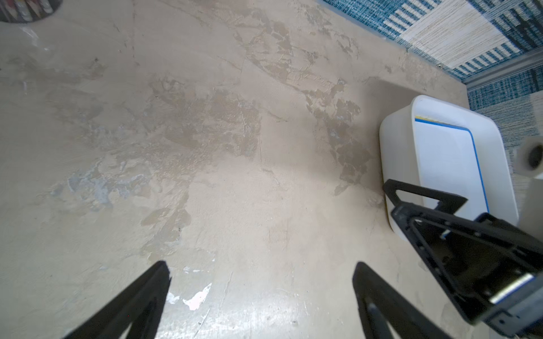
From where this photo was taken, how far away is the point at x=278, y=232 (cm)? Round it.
Close to 26 cm.
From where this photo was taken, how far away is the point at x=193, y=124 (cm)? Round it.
Close to 23 cm.
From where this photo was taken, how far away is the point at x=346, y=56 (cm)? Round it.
Close to 37 cm.
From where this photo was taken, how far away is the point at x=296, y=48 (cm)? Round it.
Close to 32 cm.
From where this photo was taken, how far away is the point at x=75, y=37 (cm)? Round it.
Close to 20 cm.
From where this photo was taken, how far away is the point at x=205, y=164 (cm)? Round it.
Close to 23 cm.
